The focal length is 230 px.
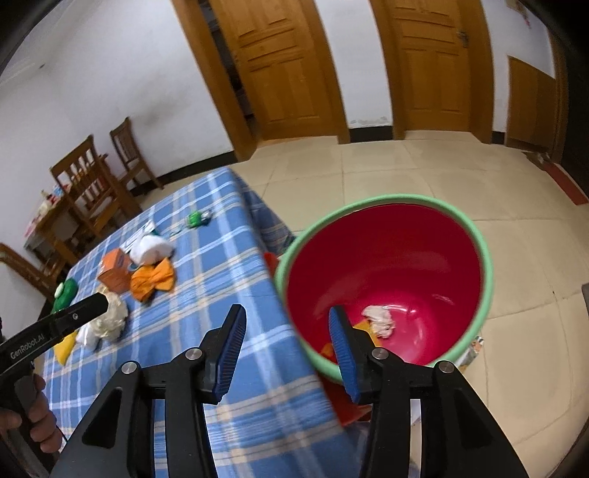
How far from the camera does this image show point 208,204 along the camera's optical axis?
0.360 m

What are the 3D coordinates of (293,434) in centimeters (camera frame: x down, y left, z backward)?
(12.3, -0.3, -11.7)

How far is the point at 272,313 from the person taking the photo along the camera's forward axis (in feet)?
0.626

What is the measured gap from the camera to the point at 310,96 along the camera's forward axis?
1.582 meters

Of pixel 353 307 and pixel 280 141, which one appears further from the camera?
pixel 280 141

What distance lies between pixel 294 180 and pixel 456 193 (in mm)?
1003

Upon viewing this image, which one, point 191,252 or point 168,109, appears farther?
point 168,109

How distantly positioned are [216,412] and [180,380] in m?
0.118

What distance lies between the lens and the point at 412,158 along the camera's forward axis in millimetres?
1284

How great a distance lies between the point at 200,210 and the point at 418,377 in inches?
14.48

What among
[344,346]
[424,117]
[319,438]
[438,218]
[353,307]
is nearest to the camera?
[344,346]

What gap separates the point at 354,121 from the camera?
58.17 inches

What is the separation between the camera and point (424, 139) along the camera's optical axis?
143.0 cm

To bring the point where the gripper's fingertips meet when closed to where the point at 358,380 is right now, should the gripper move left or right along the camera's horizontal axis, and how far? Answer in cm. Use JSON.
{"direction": "right", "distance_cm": 2.2}

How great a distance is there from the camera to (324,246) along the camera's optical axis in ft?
1.056

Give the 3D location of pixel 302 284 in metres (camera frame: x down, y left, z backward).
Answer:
(0.043, -0.018, -0.302)

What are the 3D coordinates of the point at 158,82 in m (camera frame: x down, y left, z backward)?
(-1.463, 1.136, -1.310)

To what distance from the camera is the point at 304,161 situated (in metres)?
1.576

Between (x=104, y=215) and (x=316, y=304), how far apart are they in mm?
1595

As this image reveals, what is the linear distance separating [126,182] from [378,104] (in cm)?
226.8

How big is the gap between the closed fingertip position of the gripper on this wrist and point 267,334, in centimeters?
6.1

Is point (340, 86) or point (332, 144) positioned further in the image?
point (332, 144)

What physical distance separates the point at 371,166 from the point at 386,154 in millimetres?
199

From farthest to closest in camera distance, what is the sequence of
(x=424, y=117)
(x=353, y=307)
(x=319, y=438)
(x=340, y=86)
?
(x=424, y=117)
(x=340, y=86)
(x=353, y=307)
(x=319, y=438)

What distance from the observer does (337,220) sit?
0.313 meters

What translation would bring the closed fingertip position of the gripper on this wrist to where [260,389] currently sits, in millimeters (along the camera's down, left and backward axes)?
(66, 22, -17)

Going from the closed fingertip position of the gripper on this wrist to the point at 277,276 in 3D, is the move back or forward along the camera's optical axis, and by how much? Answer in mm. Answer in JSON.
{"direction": "forward", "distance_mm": 132}
